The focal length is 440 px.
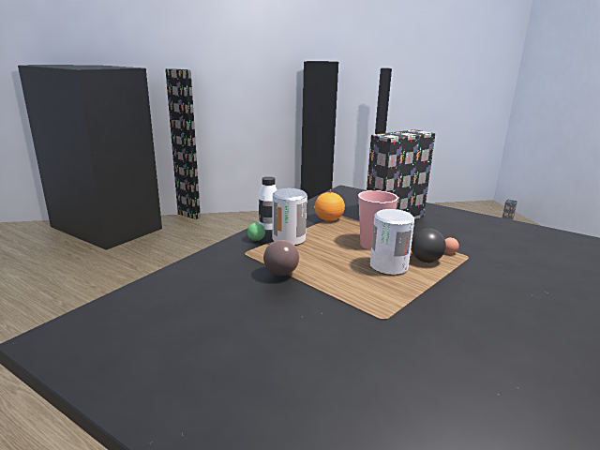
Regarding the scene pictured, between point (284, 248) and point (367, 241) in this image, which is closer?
point (284, 248)

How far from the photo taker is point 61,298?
242.7 cm

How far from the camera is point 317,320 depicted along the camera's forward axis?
69.4cm

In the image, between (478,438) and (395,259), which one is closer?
(478,438)

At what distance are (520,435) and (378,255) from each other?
39.2 centimetres

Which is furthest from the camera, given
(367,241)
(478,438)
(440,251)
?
(367,241)

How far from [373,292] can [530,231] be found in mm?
529

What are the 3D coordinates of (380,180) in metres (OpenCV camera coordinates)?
(0.188, -0.104, 1.029)

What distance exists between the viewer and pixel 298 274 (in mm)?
829

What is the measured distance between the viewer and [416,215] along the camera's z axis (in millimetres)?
1119

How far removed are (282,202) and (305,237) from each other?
10.3 cm

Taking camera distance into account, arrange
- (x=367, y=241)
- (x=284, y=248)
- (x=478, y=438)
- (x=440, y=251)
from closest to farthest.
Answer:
(x=478, y=438) → (x=284, y=248) → (x=440, y=251) → (x=367, y=241)

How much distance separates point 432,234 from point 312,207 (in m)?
0.405

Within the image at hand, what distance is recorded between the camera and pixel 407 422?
507mm

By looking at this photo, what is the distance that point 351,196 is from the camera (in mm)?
1284

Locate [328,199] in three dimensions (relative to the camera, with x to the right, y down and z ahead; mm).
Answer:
(69, -62, 1054)

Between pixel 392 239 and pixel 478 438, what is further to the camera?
pixel 392 239

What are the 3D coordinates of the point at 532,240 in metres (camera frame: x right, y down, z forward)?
(0.534, 0.036, 1.011)

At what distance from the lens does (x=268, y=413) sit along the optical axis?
0.514 meters

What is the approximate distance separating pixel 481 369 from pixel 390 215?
1.056 ft

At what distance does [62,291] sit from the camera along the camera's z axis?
8.205 ft

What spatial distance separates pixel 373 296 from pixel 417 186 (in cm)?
42.4

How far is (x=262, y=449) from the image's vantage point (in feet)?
1.536
